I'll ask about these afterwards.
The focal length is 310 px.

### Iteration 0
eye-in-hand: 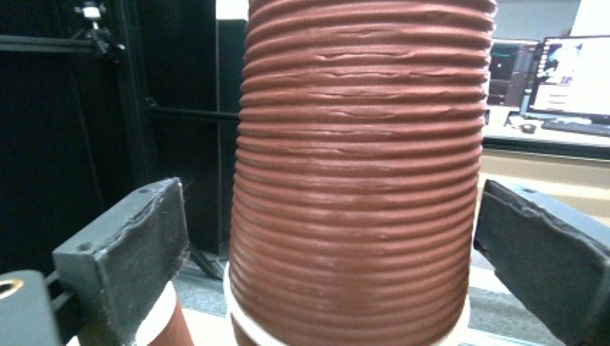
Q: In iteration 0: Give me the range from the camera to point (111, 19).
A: 106 centimeters

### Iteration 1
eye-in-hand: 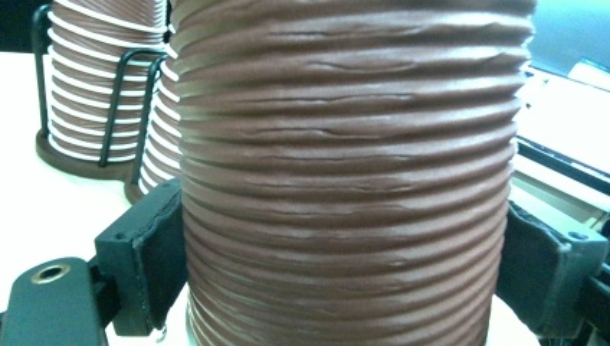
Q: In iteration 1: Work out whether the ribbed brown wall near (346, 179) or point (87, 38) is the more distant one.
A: point (87, 38)
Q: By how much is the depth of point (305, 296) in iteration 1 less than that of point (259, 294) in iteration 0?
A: 3 centimeters

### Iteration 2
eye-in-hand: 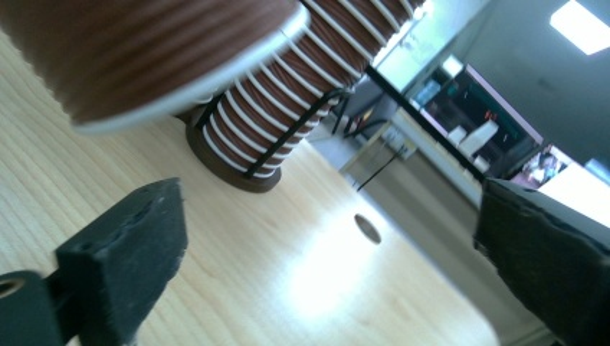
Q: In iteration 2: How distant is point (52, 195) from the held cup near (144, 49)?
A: 14 centimeters
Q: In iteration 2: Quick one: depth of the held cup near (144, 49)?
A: 7 centimeters

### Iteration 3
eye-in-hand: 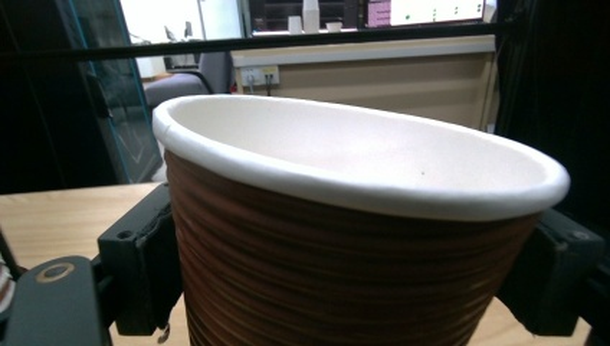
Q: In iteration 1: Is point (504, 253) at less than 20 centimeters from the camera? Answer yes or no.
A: yes
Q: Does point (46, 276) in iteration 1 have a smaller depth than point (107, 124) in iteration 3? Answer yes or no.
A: yes
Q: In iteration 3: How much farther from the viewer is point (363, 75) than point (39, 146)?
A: 29 centimeters
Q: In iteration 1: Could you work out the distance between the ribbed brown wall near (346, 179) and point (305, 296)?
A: 2 centimeters
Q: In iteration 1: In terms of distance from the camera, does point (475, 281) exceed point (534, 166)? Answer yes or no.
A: no
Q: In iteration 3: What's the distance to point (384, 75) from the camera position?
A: 147 centimeters
